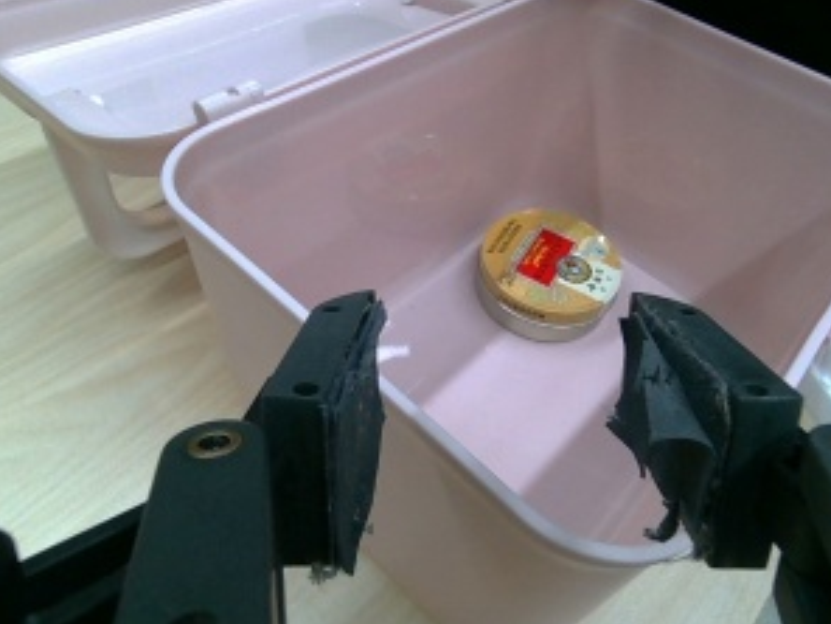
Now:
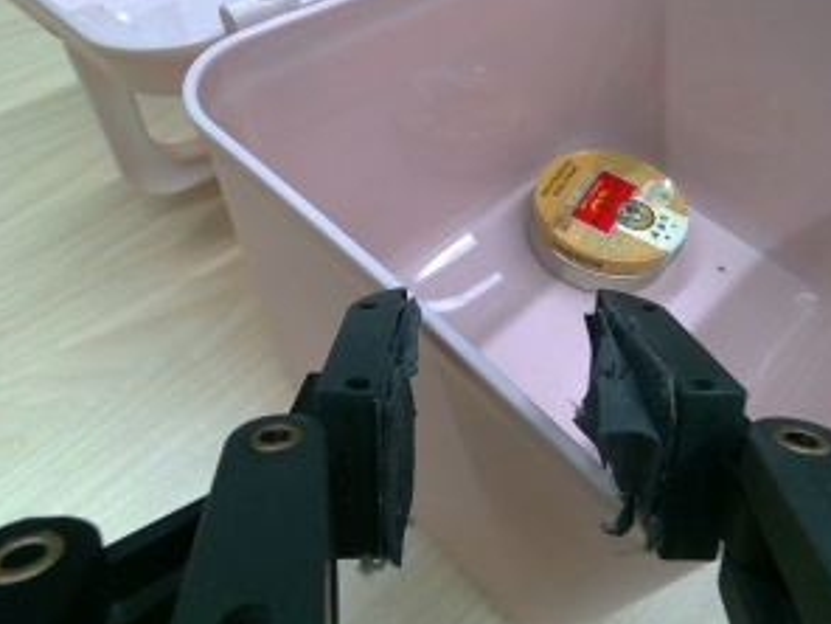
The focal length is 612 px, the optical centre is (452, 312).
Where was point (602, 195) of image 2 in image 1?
[543, 251]
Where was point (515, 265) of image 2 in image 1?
[464, 318]
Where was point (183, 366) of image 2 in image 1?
[150, 418]
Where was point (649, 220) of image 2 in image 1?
[587, 274]
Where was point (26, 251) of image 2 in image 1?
out of view
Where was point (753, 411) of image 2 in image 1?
hidden
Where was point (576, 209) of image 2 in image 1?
[520, 265]
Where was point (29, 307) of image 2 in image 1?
out of view
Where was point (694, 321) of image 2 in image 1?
hidden
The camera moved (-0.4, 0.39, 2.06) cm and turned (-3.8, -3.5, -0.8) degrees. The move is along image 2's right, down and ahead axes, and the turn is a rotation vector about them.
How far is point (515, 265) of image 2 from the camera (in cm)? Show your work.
Match in image 1: (464, 318)
Lens distortion: small
With the camera's turn undone = (464, 318) rotated by (3.8, 3.5, 0.8) degrees = (502, 278)
Parallax in x = 502 - 515 = -13 px
Pixels from centre = 502 - 452 = 50 px
Depth = (focal length * move right - pixels from centre * move ahead) / parallax = (612 * (-0.4) - 50 * 2.06) / (-13) = (-244.8 - 103) / (-13) = -347.8 / (-13) = 26.8 cm
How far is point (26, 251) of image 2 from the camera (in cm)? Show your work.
Match in image 1: out of view, so can't triangulate
Depth ~ 26.6 cm
